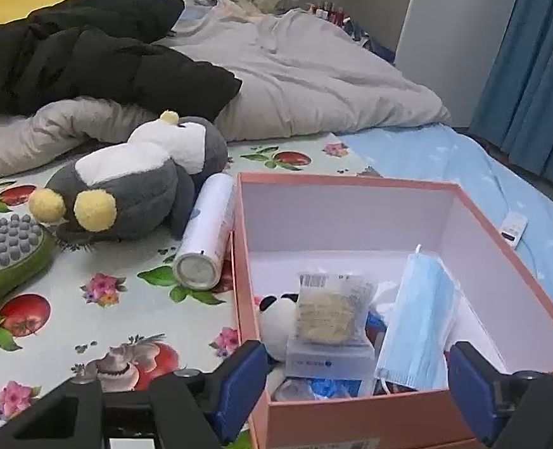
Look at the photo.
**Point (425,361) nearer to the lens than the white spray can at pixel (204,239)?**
Yep.

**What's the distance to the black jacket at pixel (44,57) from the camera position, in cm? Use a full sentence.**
In camera coordinates, the black jacket at pixel (44,57) has a depth of 76.0 cm.

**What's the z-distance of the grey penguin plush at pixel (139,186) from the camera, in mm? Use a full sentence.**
The grey penguin plush at pixel (139,186) has a depth from the camera of 567 mm.

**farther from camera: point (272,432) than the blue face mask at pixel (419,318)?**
Nope.

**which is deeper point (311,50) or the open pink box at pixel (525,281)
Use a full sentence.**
Seen from the camera, of point (311,50) and the open pink box at pixel (525,281) the further one is point (311,50).

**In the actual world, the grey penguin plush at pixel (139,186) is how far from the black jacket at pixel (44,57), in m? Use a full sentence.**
The distance from the grey penguin plush at pixel (139,186) to the black jacket at pixel (44,57) is 0.417 m.

